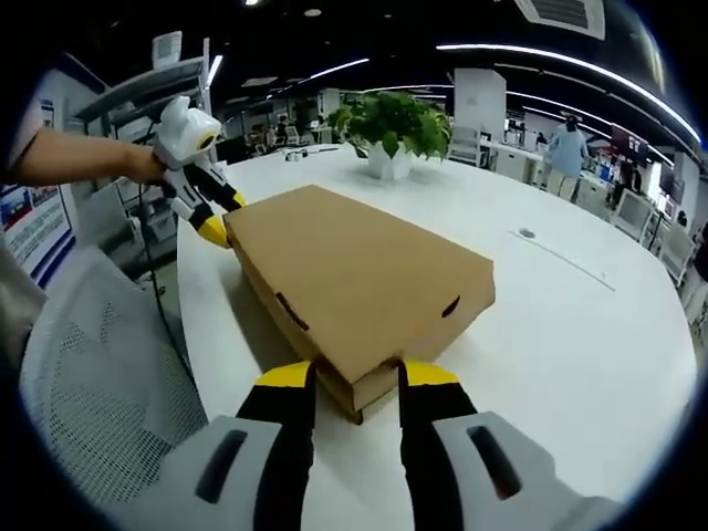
The estimated depth of point (x=349, y=169) from the camera is 84 centimetres.
The estimated depth of point (x=276, y=189) from the camera is 68 centimetres.
The estimated depth of point (x=530, y=174) from the camera is 233 centimetres.
The estimated depth of point (x=221, y=395) from the camera is 17 centimetres.
The estimated depth of point (x=392, y=146) from the camera is 55 centimetres.
The estimated depth of point (x=528, y=414) from the camera is 13 centimetres.
Point (x=288, y=92) appears at a camera distance of 494 centimetres.
